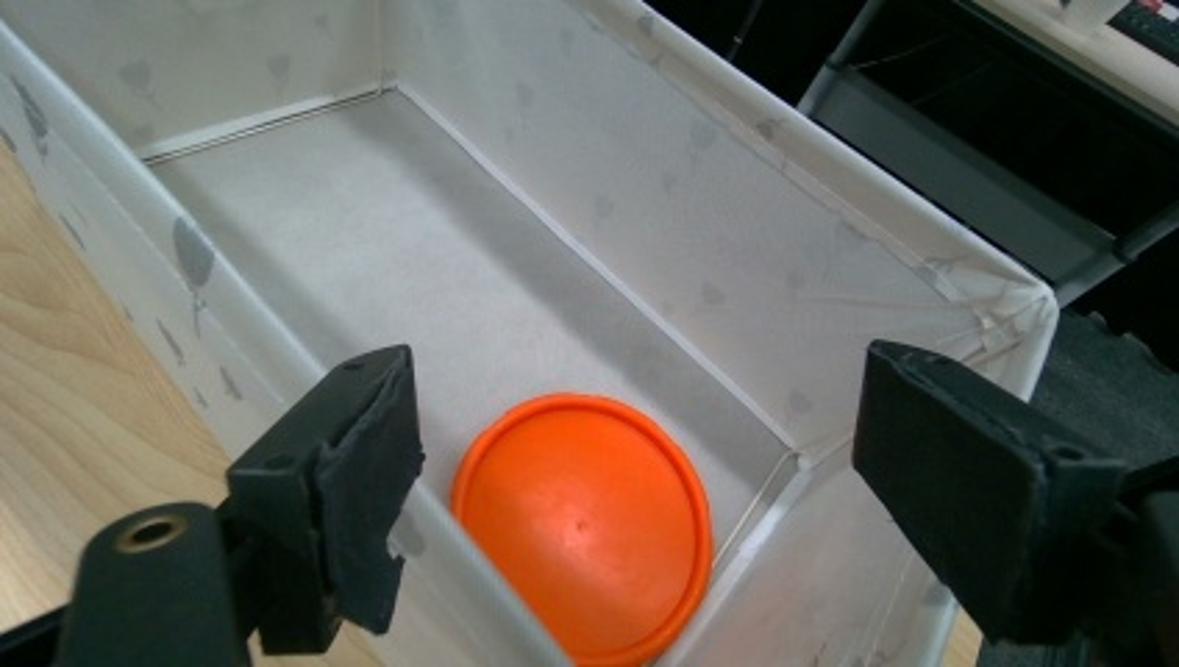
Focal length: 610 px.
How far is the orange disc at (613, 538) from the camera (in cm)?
32.2
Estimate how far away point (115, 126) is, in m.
0.378
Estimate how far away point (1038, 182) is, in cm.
139.0
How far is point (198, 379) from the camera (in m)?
0.253
